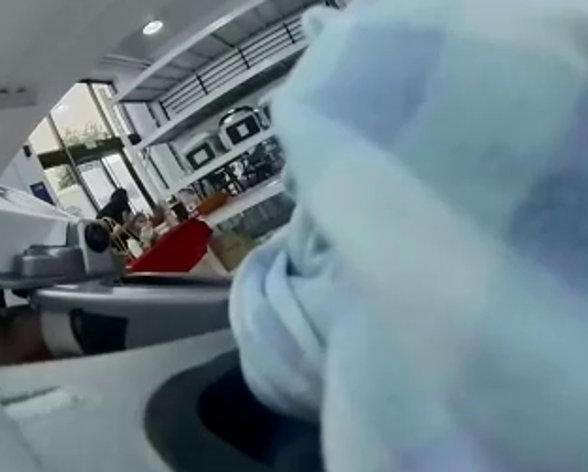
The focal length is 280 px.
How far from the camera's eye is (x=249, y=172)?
323.0cm

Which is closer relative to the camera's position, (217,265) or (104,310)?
(104,310)

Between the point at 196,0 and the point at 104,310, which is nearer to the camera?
the point at 104,310

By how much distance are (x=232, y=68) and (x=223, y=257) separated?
1.718 meters

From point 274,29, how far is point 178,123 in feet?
4.070

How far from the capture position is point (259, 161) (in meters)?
3.182

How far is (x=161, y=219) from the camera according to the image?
2.236m

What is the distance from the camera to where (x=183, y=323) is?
111mm

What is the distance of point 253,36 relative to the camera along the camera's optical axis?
2281mm

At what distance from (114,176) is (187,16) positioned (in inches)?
122.67

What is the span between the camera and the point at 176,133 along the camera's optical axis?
2.417 metres

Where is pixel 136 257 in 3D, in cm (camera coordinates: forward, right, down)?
(179.5, -100.1, 15.9)

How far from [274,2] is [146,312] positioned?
2425 mm

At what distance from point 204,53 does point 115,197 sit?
2.730 metres

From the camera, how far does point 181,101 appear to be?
2.629 m

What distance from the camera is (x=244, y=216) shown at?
9.735 feet

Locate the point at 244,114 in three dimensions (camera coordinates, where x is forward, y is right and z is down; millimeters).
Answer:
(2105, -413, -924)

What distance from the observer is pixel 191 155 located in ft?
7.395

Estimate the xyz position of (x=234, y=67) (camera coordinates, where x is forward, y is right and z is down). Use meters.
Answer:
(2.418, -0.616, -1.550)

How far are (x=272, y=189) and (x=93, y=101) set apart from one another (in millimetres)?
4499
